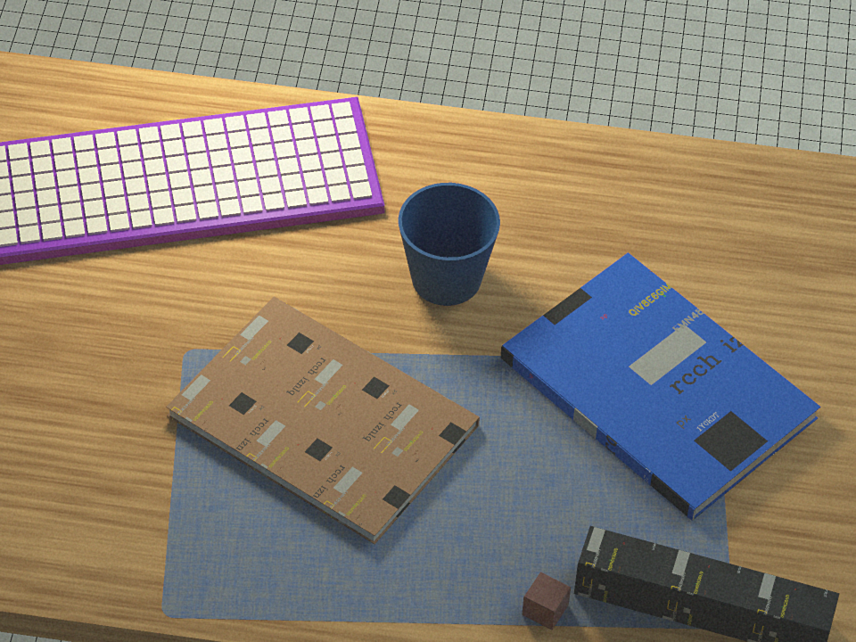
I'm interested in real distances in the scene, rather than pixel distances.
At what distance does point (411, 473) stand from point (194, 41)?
50.67 inches

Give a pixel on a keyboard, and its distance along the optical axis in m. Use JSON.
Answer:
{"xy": [185, 179], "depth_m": 2.263}

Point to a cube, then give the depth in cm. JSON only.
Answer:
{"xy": [546, 600], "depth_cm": 199.7}

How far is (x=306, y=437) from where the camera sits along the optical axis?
2102 mm

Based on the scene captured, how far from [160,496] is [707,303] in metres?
0.492

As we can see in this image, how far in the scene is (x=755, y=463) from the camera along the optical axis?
6.912 ft

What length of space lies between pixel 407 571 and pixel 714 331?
1.119 ft

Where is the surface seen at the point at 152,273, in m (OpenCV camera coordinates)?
(-0.232, -0.040, 2.220)

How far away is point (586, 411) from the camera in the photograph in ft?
6.957

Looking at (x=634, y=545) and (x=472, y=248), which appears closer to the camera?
(x=634, y=545)

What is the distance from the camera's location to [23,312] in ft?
7.187

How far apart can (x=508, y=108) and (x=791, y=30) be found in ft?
1.257

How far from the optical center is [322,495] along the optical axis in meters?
2.068

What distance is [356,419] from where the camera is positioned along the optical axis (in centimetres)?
211.5

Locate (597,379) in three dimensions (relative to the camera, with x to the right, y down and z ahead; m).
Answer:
(0.138, 0.048, 2.141)

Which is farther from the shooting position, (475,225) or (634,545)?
(475,225)

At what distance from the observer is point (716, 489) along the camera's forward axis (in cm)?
207.7

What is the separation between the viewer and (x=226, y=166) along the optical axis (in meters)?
2.278
